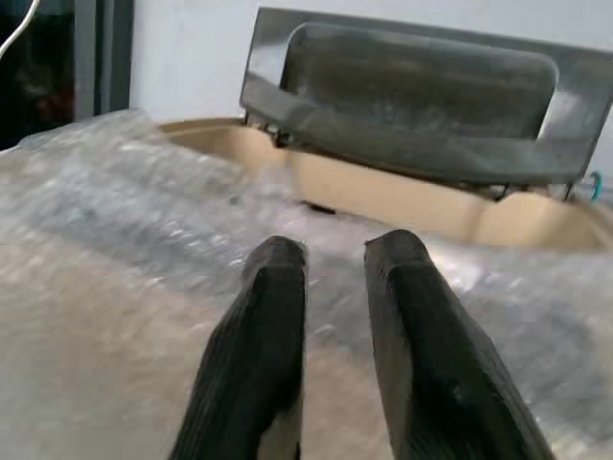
**Looking at this photo, what's the depth of the spot at pixel column 194, row 224 in cm?**
17.8

**Looking at this photo, what's the depth of the spot at pixel column 175, row 194 in cm?**
19.4

**How far back is the spot at pixel column 61, row 158 relative to the spot at pixel column 186, row 323, as seen by the camera in cm?**
6.5

**i need the depth for the spot at pixel column 80, row 395
Report lengths in cm.**
16.8

**depth of the spot at pixel column 600, row 225
Report lengths in cm.**
35.0

**how far the spot at pixel column 175, row 194 from the spot at pixel column 194, row 224
Report lengths in cm.**
2.7

